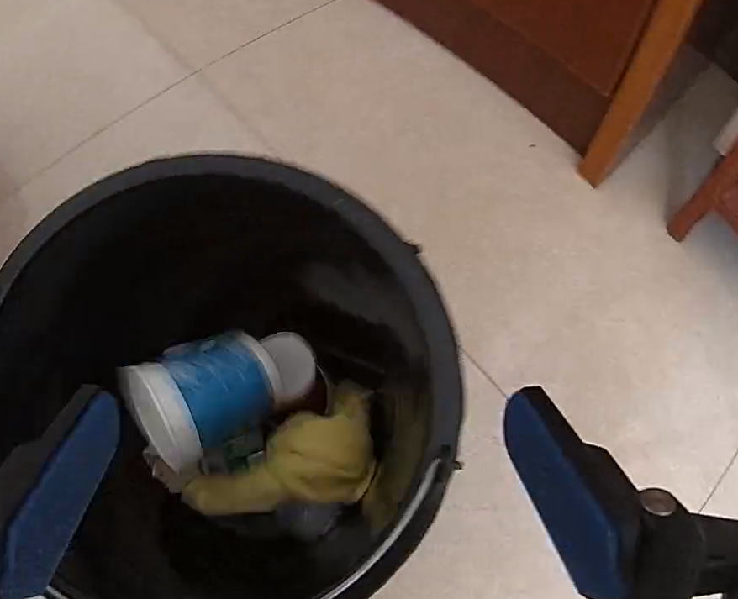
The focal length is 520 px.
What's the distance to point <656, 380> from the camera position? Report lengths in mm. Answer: 460
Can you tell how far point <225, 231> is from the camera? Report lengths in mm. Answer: 294
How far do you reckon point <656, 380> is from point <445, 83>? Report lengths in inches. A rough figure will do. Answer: 17
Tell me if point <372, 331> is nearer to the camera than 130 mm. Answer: no
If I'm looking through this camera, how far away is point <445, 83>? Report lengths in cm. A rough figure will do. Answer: 59
